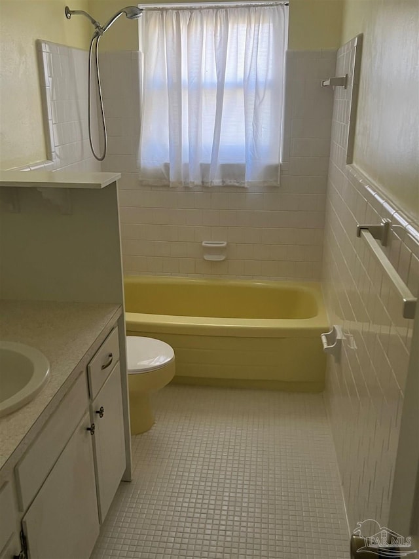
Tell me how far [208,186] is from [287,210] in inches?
21.6

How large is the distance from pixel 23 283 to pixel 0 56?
3.26 feet

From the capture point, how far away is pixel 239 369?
3006 millimetres

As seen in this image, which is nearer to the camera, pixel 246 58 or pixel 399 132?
pixel 399 132

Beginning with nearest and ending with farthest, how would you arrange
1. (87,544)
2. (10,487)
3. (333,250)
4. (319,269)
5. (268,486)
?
(10,487) → (87,544) → (268,486) → (333,250) → (319,269)

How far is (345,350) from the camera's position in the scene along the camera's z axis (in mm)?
2273

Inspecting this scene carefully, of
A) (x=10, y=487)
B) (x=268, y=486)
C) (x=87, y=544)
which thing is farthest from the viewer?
(x=268, y=486)

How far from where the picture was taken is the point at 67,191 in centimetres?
189

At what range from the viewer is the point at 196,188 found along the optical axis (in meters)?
3.43

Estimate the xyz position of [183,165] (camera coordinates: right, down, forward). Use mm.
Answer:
(-170, -751, 3359)

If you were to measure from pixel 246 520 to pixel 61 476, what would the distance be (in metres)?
0.94

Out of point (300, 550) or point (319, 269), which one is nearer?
point (300, 550)

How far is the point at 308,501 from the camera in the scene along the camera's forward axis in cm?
218

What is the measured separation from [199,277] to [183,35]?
1562 mm

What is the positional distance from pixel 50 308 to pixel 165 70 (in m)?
1.94

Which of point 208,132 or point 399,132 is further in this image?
point 208,132

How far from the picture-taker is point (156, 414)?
2809 millimetres

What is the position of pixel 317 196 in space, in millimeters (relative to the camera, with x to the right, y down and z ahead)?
(713, -543, 3355)

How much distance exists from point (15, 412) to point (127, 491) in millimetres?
1131

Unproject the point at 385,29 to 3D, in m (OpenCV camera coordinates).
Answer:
(0.60, -0.86, 1.75)

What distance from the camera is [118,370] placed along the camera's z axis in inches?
79.7

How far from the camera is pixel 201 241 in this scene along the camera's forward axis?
3.54 metres

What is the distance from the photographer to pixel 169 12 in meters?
3.10
